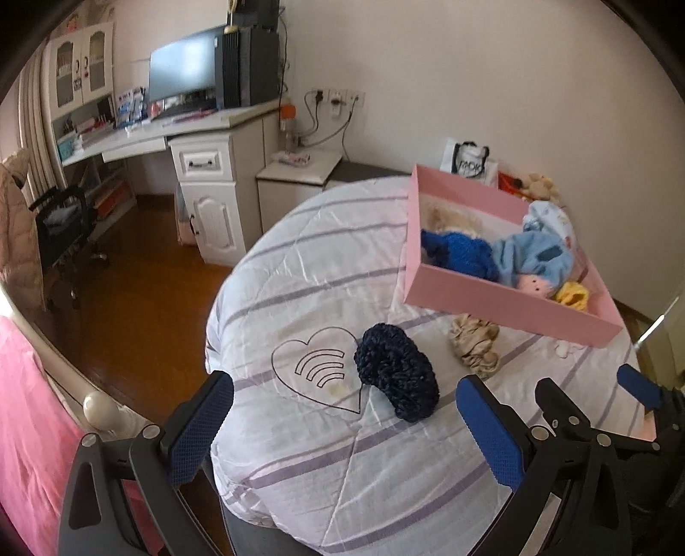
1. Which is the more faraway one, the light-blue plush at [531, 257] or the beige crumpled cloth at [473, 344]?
the light-blue plush
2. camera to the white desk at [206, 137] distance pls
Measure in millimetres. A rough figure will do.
945 mm
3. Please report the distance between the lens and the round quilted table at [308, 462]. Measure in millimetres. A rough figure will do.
198 mm
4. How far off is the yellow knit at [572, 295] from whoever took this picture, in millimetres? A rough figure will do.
284 mm
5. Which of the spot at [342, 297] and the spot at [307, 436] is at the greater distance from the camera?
the spot at [342, 297]
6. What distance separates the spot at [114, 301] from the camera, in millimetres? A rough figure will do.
1273 mm
